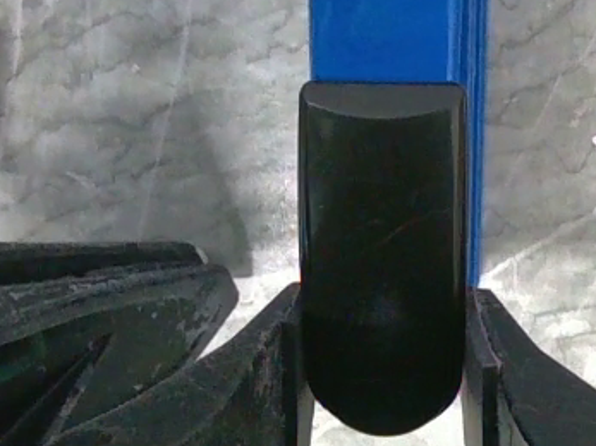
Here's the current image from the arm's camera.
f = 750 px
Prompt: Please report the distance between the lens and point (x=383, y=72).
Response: 110 millimeters

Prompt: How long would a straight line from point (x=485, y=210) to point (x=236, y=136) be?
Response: 57 millimeters

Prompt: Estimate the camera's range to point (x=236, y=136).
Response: 167 millimeters

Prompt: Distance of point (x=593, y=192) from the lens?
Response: 155 millimeters

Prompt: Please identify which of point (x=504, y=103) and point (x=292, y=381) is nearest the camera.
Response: Point (x=292, y=381)

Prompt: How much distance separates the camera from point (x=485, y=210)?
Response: 162 millimeters

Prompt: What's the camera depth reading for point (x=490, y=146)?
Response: 155 millimeters

